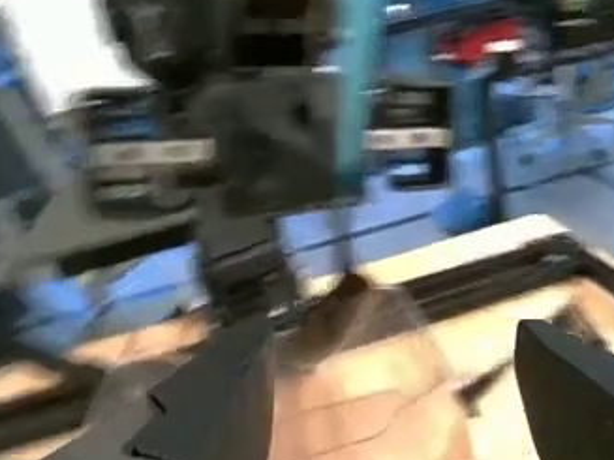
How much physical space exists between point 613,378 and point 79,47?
128.60 inches

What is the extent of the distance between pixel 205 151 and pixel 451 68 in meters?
2.524

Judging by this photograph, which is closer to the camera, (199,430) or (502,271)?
(199,430)

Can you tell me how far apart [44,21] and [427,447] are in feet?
9.961

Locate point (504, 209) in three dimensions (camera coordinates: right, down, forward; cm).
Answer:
(92.5, -9.7, 277.9)

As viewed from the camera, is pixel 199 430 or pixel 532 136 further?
pixel 532 136

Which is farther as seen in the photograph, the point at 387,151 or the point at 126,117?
the point at 387,151

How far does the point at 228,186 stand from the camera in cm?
28.1

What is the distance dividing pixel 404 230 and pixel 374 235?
0.502ft

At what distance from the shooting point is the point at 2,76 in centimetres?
337.9

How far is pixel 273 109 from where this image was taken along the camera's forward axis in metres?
0.277

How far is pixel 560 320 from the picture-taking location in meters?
0.591

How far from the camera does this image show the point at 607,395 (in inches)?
2.88

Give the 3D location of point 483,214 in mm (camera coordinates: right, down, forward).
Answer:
(853, -72, 2870)

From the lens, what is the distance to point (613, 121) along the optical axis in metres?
3.480

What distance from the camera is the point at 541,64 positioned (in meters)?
2.183

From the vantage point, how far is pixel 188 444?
0.206 ft

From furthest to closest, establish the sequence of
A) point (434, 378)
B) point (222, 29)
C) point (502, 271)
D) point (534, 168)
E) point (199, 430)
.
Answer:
1. point (534, 168)
2. point (502, 271)
3. point (434, 378)
4. point (222, 29)
5. point (199, 430)

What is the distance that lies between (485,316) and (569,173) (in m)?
2.875

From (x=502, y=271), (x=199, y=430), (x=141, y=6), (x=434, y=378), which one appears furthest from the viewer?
(x=502, y=271)

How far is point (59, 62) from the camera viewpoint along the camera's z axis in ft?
9.910

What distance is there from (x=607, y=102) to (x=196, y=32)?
3.888 m

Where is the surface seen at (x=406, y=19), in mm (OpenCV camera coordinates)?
(537, -1122, 3220)
